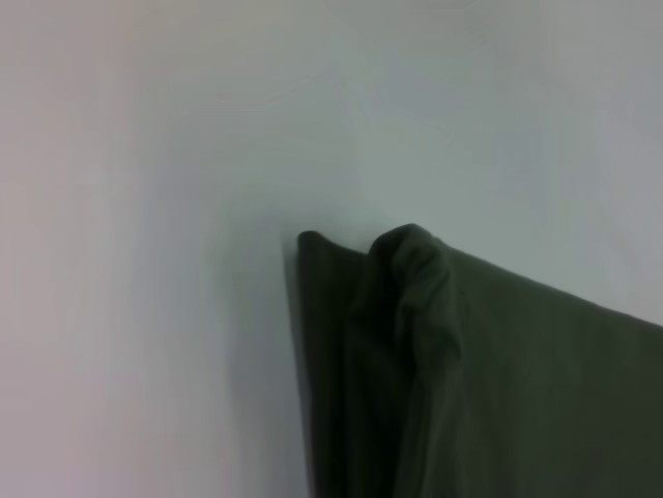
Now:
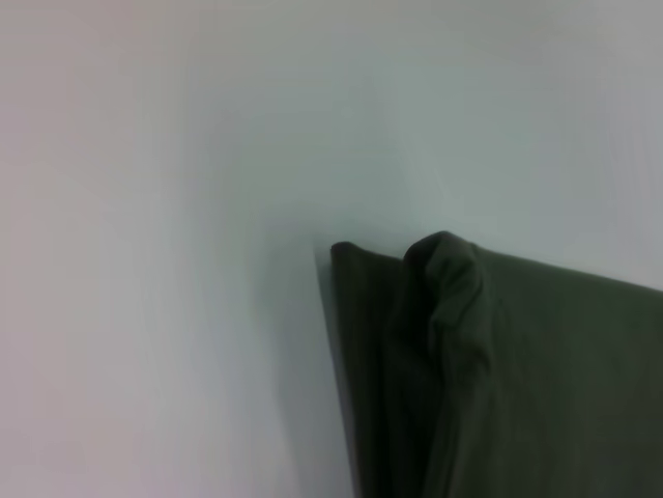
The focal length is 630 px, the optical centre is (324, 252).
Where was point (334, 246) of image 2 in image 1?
[300, 235]
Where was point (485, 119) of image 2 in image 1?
[453, 132]
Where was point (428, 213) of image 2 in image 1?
[395, 212]
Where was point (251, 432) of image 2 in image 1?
[213, 403]
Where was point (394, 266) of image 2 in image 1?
[357, 260]
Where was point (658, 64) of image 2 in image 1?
[615, 100]
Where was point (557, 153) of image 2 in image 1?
[519, 170]
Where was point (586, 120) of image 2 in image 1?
[547, 144]
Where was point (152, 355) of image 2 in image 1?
[119, 320]
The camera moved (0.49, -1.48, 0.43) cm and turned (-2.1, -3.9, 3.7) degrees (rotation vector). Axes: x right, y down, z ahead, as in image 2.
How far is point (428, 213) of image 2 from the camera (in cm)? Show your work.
Match in image 1: (395, 212)
Lens distortion: small
With the camera's turn undone = (395, 212) rotated by (2.1, 3.9, -3.7) degrees = (436, 182)
Disparity in y = 182 − 213 = -31 px
Pixels from centre = 182 − 252 = -70 px
Depth = (focal length × move down − pixels from centre × move ahead) ÷ disparity = (630 × (-1.48) − (-70) × 0.43) ÷ (-31) = (-932.4 − (-30.1)) ÷ (-31) = -902.3 ÷ (-31) = 29.1 cm
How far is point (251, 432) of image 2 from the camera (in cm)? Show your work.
Match in image 1: (213, 403)
Lens distortion: small
With the camera's turn undone = (213, 403) rotated by (2.1, 3.9, -3.7) degrees = (266, 383)
Disparity in y = 383 − 432 = -49 px
Pixels from centre = 383 − 252 = 131 px
Depth = (focal length × move down − pixels from centre × move ahead) ÷ disparity = (630 × (-1.48) − 131 × 0.43) ÷ (-49) = (-932.4 − 56.33) ÷ (-49) = -988.73 ÷ (-49) = 20.2 cm
